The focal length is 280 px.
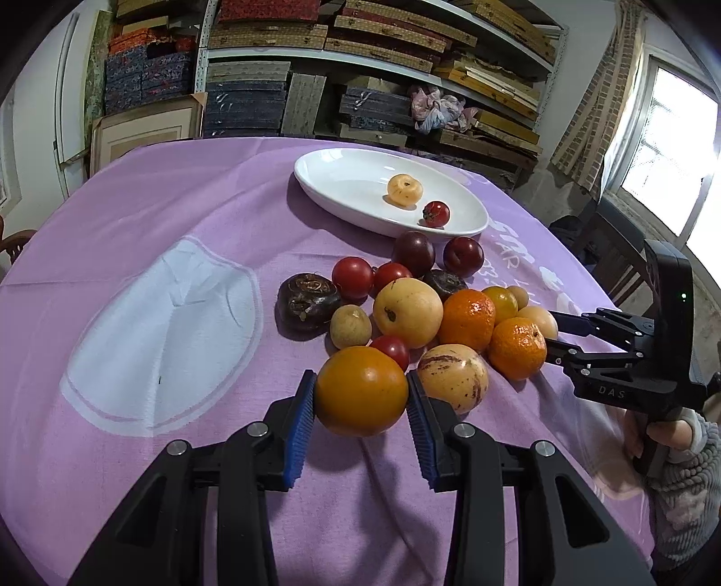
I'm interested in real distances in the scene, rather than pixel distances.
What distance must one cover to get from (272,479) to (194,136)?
1.358 m

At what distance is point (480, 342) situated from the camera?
0.560 feet

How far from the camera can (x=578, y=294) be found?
1.075 ft

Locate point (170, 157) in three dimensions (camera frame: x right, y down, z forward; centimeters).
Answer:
(-36.2, -28.2, 37.3)

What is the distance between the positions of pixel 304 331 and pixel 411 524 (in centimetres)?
13.4

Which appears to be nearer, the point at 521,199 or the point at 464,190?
the point at 464,190

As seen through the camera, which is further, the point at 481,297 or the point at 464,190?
the point at 464,190

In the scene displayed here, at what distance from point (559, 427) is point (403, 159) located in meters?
0.434

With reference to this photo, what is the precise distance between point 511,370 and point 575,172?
1615 mm

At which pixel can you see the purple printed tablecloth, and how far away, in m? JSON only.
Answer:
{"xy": [180, 217], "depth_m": 0.245}

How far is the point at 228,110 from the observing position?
952 millimetres

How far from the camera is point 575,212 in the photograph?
3.896 ft

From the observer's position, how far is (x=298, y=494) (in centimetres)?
11.0

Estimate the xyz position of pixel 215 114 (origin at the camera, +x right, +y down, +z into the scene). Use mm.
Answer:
(-695, -919, 942)

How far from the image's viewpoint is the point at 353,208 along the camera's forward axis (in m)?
0.239

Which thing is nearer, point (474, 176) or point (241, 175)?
point (241, 175)

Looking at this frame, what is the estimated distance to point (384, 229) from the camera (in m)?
0.250

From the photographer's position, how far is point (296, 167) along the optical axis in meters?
0.290
